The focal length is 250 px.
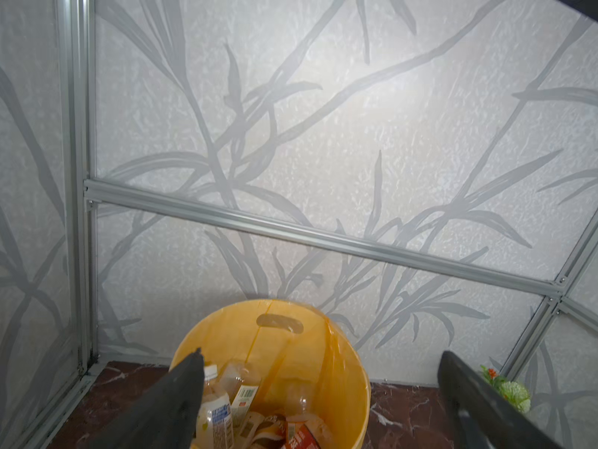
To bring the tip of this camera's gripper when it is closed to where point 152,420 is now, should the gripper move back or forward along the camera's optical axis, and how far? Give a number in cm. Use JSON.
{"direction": "back", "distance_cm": 2.3}

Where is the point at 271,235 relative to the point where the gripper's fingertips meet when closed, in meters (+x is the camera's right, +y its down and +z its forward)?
(-0.065, -0.028, 0.460)

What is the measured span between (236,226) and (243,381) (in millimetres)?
269

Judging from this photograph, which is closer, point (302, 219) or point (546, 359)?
point (302, 219)

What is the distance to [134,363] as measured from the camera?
63.7 cm

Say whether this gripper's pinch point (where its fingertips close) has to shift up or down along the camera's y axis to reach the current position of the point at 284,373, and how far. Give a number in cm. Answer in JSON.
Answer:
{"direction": "down", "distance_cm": 22.1}

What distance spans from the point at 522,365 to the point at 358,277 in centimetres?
63.2

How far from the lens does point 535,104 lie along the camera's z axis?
1.702ft

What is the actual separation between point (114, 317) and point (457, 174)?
87.1cm

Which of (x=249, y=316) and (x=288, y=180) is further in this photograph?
(x=288, y=180)

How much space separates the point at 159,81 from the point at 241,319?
16.80 inches

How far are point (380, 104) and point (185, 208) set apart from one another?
1.469 feet

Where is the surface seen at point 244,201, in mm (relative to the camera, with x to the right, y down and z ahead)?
(-117, -47, 563)

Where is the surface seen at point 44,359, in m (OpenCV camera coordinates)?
(-0.498, 0.248, 0.544)

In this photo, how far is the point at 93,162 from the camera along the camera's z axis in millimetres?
514

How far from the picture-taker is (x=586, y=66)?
1.624 feet

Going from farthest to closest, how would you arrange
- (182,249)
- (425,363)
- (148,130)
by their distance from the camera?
(425,363)
(182,249)
(148,130)

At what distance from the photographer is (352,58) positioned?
18.89 inches

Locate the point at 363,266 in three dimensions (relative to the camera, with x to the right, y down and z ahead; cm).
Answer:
(16.8, 10.2, 63.7)

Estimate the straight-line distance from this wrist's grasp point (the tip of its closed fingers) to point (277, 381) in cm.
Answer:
47.5

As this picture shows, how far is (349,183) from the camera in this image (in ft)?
1.847

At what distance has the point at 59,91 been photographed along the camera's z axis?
0.451 m

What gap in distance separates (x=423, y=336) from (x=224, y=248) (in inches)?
24.33

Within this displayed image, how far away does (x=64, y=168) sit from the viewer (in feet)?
1.610

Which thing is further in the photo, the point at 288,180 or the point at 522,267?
the point at 522,267

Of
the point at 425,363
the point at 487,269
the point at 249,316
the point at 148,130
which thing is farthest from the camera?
the point at 425,363

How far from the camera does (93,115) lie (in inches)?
19.24
